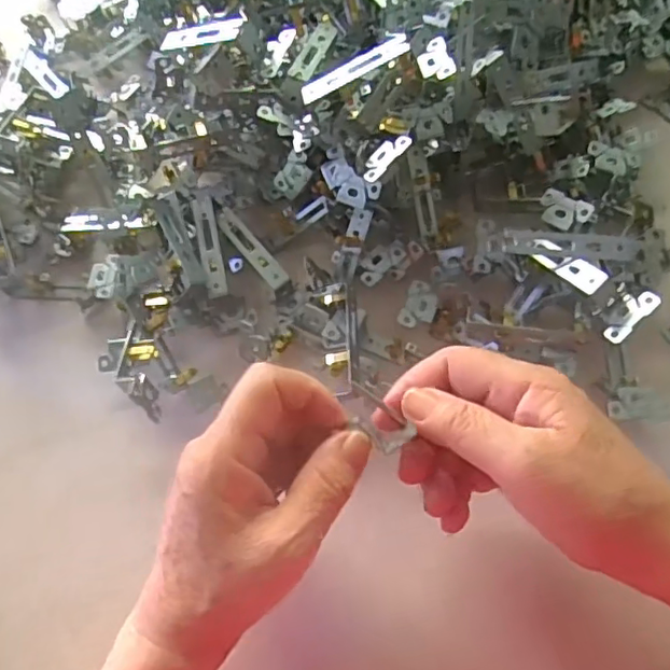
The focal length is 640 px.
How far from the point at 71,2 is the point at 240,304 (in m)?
0.335

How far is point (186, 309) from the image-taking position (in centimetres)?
41.1

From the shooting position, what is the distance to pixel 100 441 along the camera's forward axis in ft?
1.311

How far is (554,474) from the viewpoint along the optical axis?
25.6 centimetres

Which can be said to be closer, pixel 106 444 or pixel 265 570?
pixel 265 570

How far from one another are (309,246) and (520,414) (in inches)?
8.43

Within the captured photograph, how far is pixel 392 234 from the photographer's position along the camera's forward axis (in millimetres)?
423

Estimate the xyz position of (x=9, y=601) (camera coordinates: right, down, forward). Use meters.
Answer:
(-0.186, 0.152, 0.366)

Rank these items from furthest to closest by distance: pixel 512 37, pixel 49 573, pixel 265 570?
1. pixel 512 37
2. pixel 49 573
3. pixel 265 570

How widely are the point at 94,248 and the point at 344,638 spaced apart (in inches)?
12.17

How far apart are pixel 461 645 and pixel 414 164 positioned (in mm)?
279

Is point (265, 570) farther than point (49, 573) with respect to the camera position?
No

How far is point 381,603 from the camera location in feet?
1.140

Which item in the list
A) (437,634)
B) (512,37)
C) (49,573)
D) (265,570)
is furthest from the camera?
(512,37)

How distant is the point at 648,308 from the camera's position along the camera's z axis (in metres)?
0.344

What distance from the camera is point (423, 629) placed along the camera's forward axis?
338 millimetres

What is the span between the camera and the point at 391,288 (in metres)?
0.425

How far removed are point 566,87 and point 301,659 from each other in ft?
1.278

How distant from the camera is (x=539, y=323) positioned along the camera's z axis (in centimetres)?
40.7

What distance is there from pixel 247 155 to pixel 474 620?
31.2 centimetres

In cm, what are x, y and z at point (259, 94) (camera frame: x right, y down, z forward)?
(-5.0, -15.8, 42.0)

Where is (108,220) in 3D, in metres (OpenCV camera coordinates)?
(-0.148, -0.075, 0.418)

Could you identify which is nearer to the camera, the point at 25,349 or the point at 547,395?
the point at 547,395
